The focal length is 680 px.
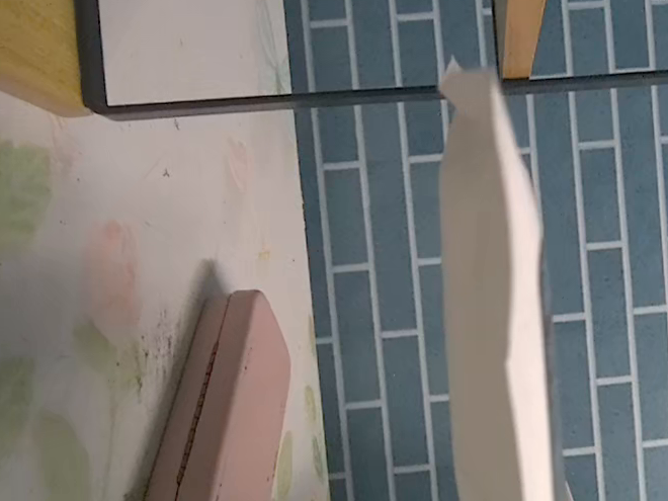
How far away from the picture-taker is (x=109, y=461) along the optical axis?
11.82 inches

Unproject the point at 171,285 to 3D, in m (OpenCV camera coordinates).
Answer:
(-0.071, 0.017, 0.363)

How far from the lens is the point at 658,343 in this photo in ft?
1.946

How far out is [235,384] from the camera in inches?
13.82

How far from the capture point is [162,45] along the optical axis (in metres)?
0.376

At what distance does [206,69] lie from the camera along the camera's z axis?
427 mm

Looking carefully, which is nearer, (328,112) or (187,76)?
(187,76)

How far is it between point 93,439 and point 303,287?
1.017ft

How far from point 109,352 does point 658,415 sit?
0.497 meters

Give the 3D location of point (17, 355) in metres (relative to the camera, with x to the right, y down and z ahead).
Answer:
(-0.094, 0.032, 0.256)

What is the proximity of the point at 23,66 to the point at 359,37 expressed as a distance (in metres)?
0.428

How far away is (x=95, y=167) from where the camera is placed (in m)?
0.310

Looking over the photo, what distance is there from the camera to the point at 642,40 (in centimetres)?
59.4

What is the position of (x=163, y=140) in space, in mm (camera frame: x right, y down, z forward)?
(-74, -48, 368)

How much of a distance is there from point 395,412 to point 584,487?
195 millimetres

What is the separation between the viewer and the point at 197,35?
0.419 metres

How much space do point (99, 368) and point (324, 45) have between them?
1.384ft

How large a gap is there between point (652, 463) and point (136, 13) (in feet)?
1.778

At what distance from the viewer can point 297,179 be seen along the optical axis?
1.958ft
